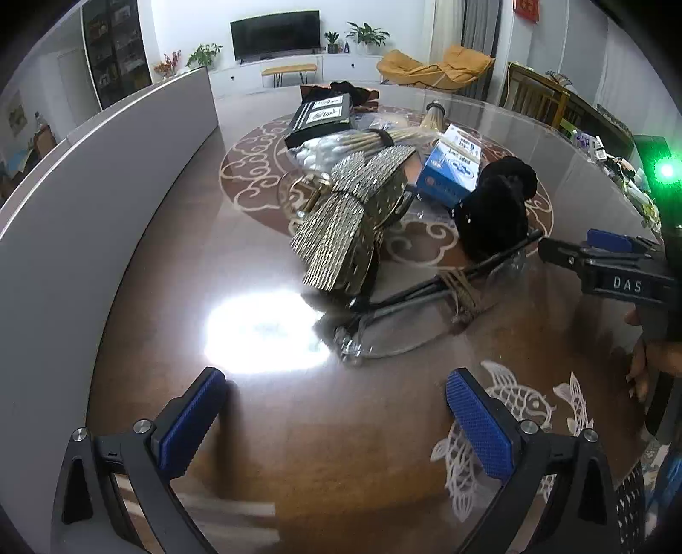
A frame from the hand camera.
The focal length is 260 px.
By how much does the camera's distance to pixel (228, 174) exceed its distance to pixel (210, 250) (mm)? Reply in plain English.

Pixel (228, 174) is 51 mm farther back.

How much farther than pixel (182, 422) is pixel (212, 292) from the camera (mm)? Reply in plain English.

Estimated 79 mm.

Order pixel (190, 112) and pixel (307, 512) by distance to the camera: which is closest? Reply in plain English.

Pixel (307, 512) is closer to the camera.

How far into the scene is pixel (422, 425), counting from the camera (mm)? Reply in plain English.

I'd say 108 mm.

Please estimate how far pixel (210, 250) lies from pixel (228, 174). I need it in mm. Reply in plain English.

About 99 mm, straight-line.

